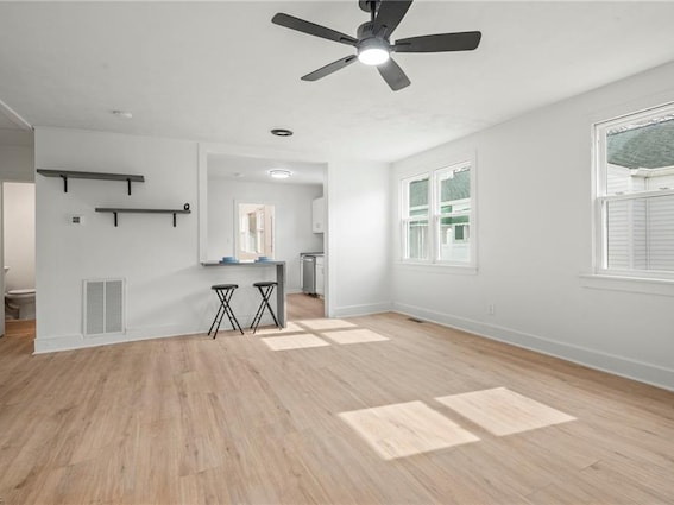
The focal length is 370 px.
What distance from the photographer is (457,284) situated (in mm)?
5145

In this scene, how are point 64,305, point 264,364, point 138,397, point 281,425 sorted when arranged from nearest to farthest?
point 281,425
point 138,397
point 264,364
point 64,305

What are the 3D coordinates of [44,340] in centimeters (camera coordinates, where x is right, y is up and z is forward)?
(-334, -100, 432)

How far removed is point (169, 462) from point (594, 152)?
4168 millimetres

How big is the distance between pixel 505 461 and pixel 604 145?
2988mm

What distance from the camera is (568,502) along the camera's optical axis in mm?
1691

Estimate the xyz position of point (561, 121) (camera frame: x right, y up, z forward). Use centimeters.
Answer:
(226, 131, 373)

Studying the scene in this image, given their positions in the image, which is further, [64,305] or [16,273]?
[16,273]

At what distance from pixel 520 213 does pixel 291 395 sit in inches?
125

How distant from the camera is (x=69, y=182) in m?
4.48

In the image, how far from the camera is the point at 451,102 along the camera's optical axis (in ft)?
12.3

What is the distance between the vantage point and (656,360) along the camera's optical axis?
3024 millimetres

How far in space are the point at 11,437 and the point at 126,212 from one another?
2.86 m

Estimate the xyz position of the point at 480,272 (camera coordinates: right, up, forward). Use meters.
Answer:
(1.85, -0.26, 4.78)

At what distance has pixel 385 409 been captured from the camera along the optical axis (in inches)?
105

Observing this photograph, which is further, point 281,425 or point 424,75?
point 424,75

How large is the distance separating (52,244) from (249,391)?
3186 millimetres

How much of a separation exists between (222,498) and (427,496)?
0.96m

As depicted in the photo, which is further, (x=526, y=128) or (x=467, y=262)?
(x=467, y=262)

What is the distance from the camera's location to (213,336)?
4.81m

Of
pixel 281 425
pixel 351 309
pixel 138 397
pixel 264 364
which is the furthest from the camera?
pixel 351 309

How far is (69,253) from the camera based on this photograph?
4.47 metres

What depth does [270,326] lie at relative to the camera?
5414mm
